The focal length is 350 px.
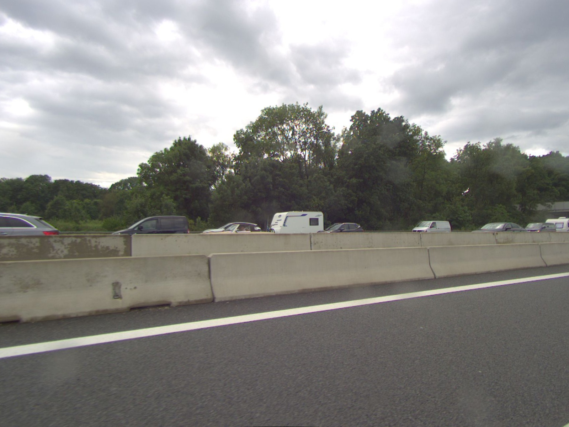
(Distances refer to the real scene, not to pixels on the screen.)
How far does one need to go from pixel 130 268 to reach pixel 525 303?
6841mm

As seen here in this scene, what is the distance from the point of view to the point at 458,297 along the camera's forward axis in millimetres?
6642

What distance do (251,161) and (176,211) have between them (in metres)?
12.7

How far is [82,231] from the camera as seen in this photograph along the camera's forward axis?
9046 millimetres

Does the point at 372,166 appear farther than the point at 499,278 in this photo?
Yes

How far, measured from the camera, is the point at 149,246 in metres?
9.85

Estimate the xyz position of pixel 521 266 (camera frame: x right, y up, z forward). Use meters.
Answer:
(7.51, -1.62, 11.13)

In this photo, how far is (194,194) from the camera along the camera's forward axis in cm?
5212

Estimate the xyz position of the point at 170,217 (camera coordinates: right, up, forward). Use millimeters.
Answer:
(-13946, -516, 42620)

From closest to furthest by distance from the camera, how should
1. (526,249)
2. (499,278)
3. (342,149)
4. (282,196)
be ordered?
(499,278)
(526,249)
(282,196)
(342,149)

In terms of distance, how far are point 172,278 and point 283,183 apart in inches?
1725

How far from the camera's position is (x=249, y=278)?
21.6 feet

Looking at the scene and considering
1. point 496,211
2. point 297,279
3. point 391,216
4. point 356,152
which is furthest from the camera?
point 496,211

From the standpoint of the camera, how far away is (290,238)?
40.3 ft

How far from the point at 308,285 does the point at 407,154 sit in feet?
198

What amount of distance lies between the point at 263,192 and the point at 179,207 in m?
12.8

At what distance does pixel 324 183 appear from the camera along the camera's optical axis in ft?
164

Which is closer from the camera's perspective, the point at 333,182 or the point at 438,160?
the point at 333,182

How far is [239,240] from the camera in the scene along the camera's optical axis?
11.2 m

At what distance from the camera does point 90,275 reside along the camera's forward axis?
5275mm

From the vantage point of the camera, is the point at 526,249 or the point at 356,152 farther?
the point at 356,152

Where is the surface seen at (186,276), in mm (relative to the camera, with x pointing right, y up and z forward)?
(-1685, -1047, 6033)

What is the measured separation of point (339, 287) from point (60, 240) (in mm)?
6972
